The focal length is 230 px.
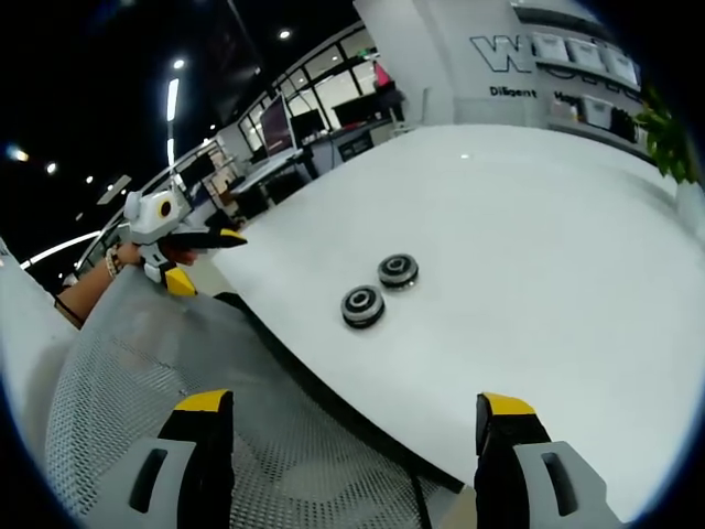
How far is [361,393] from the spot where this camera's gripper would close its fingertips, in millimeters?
55

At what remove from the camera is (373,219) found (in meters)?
0.37

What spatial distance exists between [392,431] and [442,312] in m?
0.11

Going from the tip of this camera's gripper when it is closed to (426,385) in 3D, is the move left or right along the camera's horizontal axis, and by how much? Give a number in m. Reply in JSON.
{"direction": "right", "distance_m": 0.050}

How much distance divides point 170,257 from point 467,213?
459mm

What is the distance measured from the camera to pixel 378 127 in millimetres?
2008

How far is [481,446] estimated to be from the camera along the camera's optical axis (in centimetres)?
6.4

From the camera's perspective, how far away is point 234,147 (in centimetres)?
410.5

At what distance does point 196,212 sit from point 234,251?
11.239 feet

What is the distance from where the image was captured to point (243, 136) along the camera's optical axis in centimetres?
409.1

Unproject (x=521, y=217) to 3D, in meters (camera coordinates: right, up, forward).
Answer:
(0.231, 0.088, 0.256)

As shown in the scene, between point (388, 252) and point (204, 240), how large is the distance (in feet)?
0.89

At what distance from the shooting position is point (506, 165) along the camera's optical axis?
0.39 metres

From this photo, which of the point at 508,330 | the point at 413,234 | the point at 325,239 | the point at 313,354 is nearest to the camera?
the point at 508,330

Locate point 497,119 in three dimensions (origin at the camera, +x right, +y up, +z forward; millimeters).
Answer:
(726, 826, 814)

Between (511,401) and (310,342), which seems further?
(310,342)

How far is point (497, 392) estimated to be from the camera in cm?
13.2

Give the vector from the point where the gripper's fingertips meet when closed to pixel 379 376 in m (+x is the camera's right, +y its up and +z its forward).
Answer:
(0.016, -0.016, 0.054)

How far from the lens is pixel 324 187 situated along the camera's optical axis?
0.62 meters

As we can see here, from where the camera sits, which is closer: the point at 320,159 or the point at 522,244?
the point at 522,244

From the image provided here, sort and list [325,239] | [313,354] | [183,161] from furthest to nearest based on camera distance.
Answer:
[183,161]
[325,239]
[313,354]

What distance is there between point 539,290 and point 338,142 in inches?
85.97

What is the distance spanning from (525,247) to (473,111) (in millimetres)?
1160

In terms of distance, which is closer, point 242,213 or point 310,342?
point 310,342

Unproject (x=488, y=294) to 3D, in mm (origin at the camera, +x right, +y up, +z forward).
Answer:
(126, -13, 196)

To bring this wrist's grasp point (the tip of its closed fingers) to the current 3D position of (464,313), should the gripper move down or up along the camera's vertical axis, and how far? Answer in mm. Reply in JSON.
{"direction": "up", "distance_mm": 32}

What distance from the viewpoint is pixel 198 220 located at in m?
3.02
